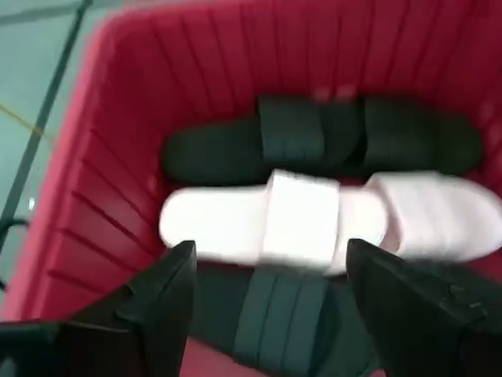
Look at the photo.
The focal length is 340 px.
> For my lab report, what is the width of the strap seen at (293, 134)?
~2.7 inches
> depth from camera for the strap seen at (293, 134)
~14.9 inches
